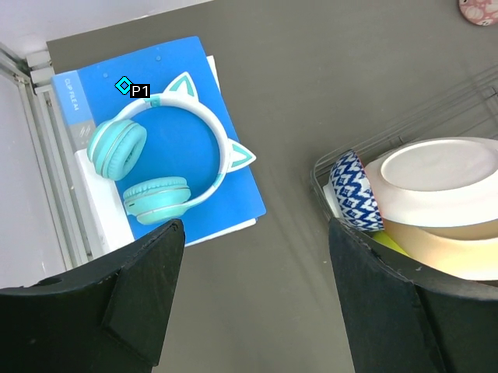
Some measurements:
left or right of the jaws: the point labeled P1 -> left
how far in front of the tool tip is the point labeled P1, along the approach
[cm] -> 34.6
